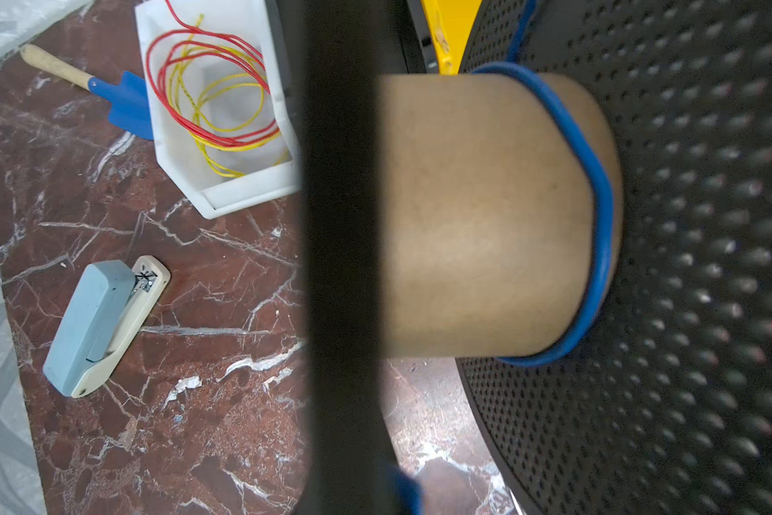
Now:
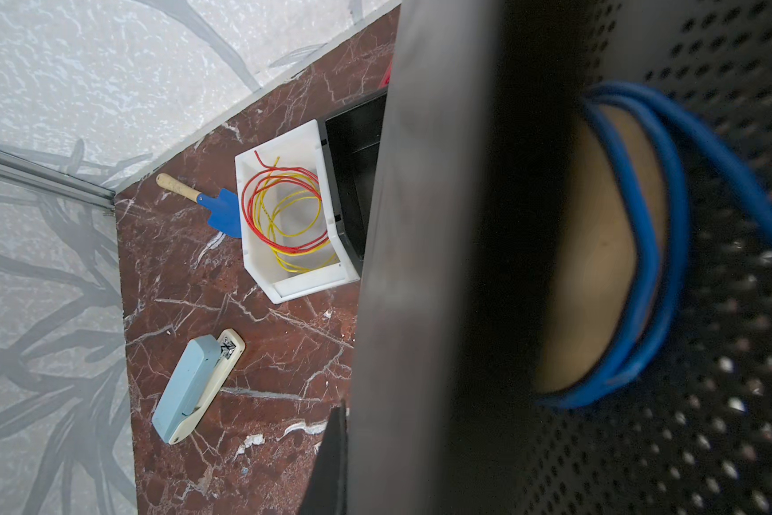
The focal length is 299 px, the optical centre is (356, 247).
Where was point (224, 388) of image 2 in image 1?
[145, 327]
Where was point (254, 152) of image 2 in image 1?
[165, 1]
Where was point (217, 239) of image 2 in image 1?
[124, 141]
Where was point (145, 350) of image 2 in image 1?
[31, 288]
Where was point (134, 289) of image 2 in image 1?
[6, 211]
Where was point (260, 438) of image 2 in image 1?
[195, 381]
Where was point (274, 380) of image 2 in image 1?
[210, 314]
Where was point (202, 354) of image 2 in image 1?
[105, 282]
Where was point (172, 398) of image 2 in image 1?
[68, 340]
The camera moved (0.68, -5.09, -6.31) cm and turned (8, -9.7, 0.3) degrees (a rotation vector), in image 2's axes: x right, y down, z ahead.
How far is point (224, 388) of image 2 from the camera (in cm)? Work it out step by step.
Same point in image 1: (145, 327)
Lens distortion: small, but non-square pixels can throw off triangulation
Estimated depth ≈ 42.5 cm
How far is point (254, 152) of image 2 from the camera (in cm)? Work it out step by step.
Same point in image 1: (165, 1)
Lens distortion: small, but non-square pixels can throw off triangulation
Estimated depth ≈ 36.9 cm
